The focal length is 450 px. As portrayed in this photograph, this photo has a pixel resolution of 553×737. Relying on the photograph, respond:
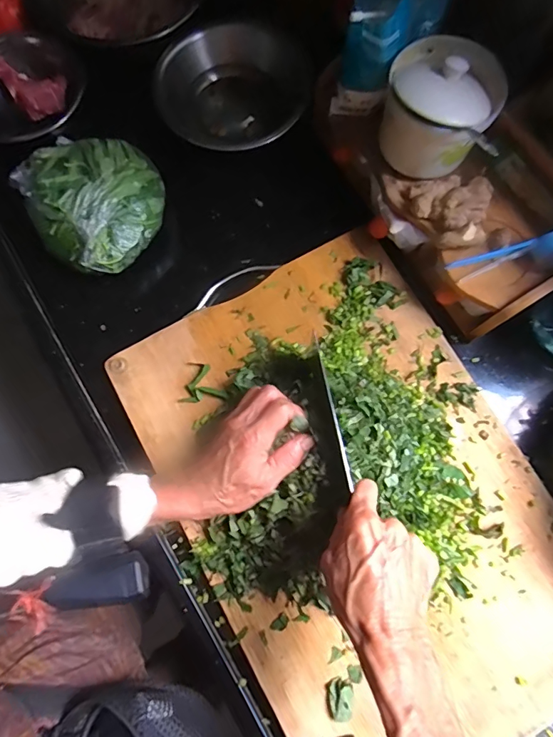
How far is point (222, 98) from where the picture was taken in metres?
0.55

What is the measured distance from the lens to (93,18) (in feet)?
1.89

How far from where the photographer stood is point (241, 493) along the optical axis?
0.37m

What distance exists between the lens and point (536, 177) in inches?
16.89

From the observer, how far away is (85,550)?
34.0 centimetres

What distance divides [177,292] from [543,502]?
44.3cm

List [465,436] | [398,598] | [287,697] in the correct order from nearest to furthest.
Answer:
[398,598]
[287,697]
[465,436]

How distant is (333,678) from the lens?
40.0cm

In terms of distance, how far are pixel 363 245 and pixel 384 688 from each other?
0.41 metres

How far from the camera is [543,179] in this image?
16.77 inches

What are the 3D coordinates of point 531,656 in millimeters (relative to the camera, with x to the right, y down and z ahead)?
(234, 264, 408)

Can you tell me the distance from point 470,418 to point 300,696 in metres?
0.30

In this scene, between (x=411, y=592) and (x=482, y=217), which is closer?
(x=411, y=592)

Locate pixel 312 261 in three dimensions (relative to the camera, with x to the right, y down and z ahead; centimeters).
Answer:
(4.0, -11.9, 49.6)

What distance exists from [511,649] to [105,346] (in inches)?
19.70

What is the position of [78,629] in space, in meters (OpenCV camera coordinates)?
(-0.170, 0.223, 0.381)

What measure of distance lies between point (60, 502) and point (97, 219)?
0.27 m

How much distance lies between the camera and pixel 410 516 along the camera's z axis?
411 mm

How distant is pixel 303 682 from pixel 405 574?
190 mm

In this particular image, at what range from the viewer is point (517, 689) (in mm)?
398

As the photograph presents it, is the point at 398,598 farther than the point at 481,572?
No

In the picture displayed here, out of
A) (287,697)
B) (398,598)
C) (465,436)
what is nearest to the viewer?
(398,598)

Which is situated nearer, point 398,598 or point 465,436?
point 398,598
